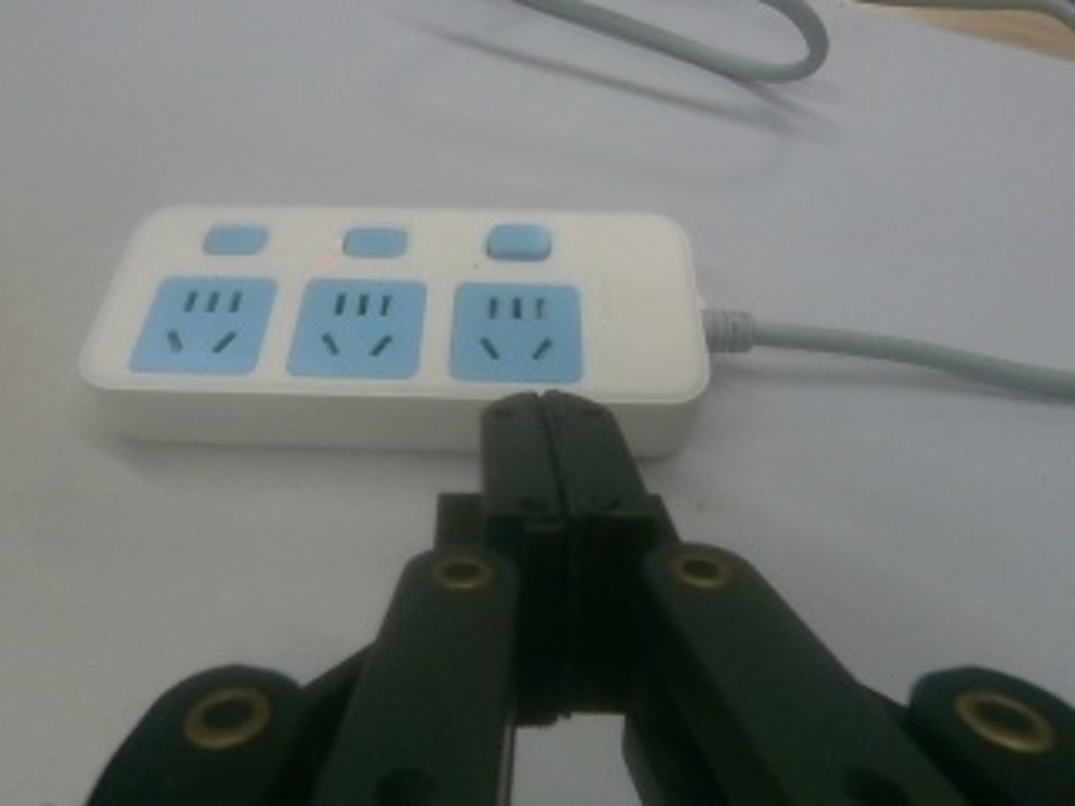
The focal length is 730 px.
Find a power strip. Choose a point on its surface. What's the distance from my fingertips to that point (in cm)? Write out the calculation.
Where the fingertips would meet: pixel (533, 445), depth ≈ 11.2 cm
Power strip: pixel (307, 327), depth ≈ 19.7 cm
Forward = object depth - fingertip depth = 19.7 - 11.2 = 8.5 cm
Right of the fingertips ≈ -5.4 cm
Down from the fingertips ≈ -2.7 cm
Distance = sqrt(forward^2 + right^2 + down^2) = sqrt(8.5^2 + (-5.4)^2 + (-2.7)^2) = 10.4 cm
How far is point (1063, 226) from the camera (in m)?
0.258
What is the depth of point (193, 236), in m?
0.218
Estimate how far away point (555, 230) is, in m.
0.217
